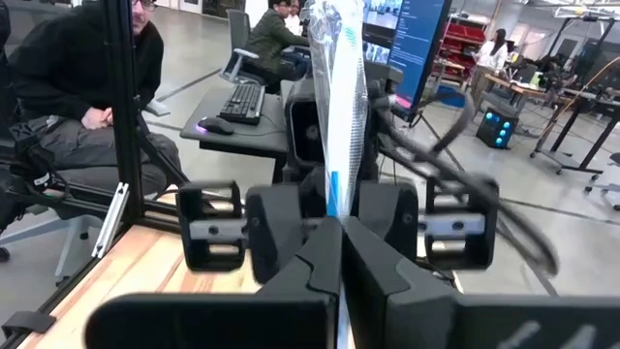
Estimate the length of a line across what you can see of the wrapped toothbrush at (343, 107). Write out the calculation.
Physical span ≈ 1.8 cm
Opposite edges: (318, 109), (366, 107)
Span in pixels = √((366 − 318)² + (109 − 107)²) = 48 px
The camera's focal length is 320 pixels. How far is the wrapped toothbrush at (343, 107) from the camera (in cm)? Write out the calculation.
Distance = focal length × physical span ÷ span in pixels = 320 × 1.8 ÷ 48 = 12.0 cm
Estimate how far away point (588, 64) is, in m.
4.091
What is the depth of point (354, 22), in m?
0.116
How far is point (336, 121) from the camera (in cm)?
11.5
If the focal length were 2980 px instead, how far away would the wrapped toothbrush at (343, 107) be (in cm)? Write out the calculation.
Distance = focal length × physical span ÷ span in pixels = 2980 × 1.8 ÷ 48 = 111.8 cm
